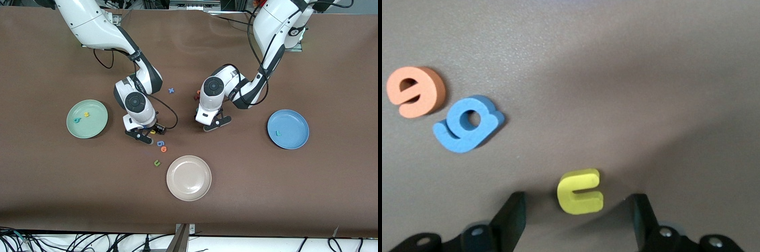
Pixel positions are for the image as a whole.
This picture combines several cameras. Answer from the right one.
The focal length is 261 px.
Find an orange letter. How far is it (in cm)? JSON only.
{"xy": [416, 90], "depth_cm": 13.3}
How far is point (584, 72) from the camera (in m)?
0.14
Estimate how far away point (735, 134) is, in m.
0.14
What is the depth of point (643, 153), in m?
0.15
